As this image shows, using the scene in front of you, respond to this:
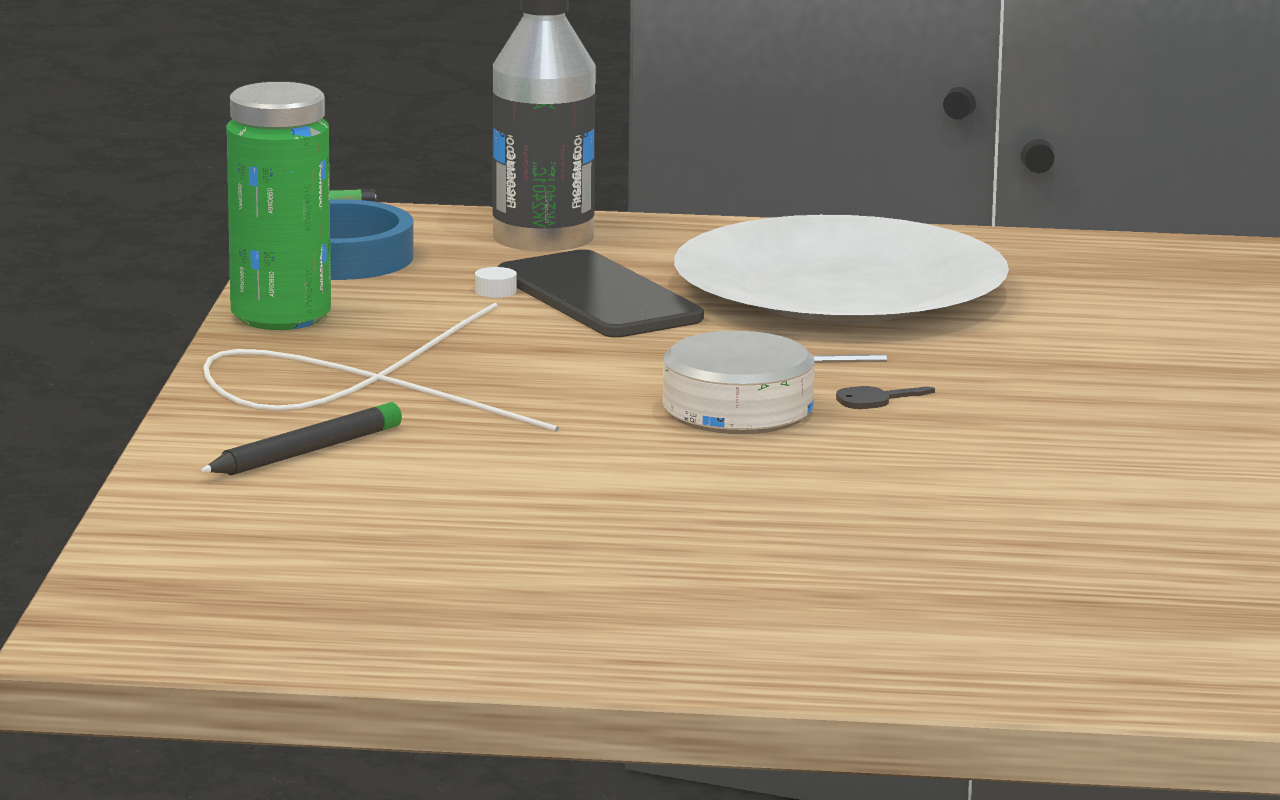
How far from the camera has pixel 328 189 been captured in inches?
98.63

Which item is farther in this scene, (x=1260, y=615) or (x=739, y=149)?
(x=739, y=149)

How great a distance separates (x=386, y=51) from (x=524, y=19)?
3.679 metres

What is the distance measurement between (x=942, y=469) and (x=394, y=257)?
468 mm

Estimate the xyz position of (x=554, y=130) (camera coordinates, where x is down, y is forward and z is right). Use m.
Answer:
(-0.168, 2.643, -0.053)

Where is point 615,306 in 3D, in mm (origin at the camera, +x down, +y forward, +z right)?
(-56, 2537, -15)

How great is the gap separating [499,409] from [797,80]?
4.146 feet

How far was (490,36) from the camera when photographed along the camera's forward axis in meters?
6.394

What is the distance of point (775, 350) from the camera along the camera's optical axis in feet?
7.804

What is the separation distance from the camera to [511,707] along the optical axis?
78.59 inches

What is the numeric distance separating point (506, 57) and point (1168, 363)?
18.50 inches

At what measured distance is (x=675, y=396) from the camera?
235.9cm

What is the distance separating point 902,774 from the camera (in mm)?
1988

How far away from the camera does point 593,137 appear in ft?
8.756

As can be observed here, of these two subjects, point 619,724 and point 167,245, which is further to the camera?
point 167,245

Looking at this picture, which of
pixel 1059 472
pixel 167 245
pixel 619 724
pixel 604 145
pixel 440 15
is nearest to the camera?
pixel 619 724

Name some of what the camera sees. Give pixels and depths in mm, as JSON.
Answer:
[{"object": "cap", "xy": [495, 282], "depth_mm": 2575}, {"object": "marker", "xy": [306, 439], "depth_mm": 2304}]

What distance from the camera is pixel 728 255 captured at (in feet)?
8.620
